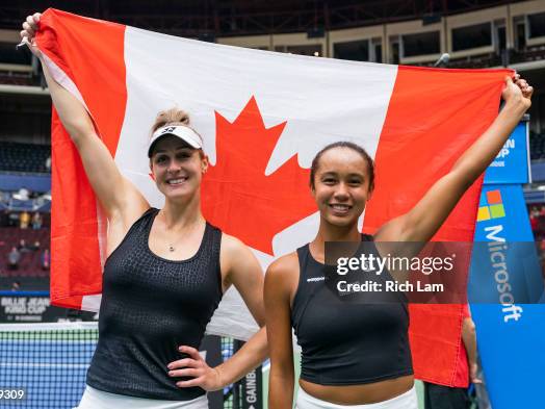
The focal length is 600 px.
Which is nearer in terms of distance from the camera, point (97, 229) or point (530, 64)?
point (97, 229)

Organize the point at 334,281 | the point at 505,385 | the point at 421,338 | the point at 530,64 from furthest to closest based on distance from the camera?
1. the point at 530,64
2. the point at 505,385
3. the point at 421,338
4. the point at 334,281

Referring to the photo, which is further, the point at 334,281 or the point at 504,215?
the point at 504,215

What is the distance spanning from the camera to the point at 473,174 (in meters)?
2.35

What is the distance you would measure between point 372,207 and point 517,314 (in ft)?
4.77

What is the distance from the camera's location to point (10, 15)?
3518cm

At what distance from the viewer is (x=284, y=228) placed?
3.53 m

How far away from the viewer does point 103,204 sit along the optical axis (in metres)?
2.80

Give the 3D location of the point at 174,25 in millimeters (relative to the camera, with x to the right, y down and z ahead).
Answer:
(-5919, -10769, 36075)

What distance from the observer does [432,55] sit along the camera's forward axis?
31.8 meters

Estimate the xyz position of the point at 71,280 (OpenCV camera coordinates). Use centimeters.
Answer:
(-107, 40, 318)

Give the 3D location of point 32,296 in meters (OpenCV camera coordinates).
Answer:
(-6.64, 2.54, 16.57)

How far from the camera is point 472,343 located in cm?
467

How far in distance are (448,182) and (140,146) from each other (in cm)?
194

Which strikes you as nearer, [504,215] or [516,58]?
[504,215]

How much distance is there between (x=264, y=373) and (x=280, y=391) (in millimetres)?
5788

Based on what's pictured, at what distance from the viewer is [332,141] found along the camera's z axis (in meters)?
3.60

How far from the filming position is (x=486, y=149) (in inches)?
94.9

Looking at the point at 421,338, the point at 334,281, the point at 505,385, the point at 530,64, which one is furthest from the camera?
the point at 530,64

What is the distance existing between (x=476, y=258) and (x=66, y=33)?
113 inches

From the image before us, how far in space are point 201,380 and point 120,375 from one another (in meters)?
0.30

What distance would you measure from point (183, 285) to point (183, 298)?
1.8 inches

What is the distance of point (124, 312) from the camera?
2.27 m
